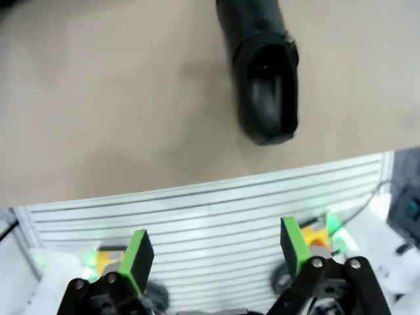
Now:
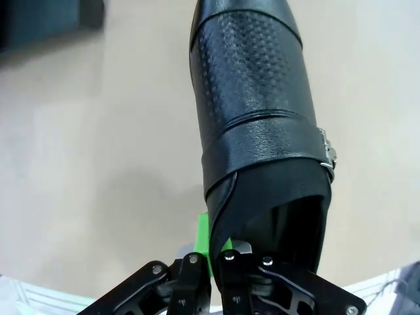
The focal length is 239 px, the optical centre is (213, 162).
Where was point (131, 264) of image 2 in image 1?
[165, 144]
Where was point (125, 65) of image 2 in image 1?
out of view
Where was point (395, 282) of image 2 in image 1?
[388, 183]
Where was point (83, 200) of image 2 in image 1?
[117, 90]
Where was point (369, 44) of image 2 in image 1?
out of view
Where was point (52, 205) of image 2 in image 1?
[85, 103]
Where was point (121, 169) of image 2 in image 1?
[155, 55]
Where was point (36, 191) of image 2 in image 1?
[66, 95]
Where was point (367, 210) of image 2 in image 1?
[357, 89]
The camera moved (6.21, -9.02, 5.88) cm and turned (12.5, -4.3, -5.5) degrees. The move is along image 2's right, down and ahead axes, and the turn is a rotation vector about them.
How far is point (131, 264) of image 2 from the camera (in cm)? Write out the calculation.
Match in image 1: (165, 144)
Lens distortion: too large to triangulate
Depth by eye ≈ 27.8 cm
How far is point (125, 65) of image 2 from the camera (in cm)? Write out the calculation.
Match in image 1: out of view, so can't triangulate
Depth by eye ≈ 24.6 cm
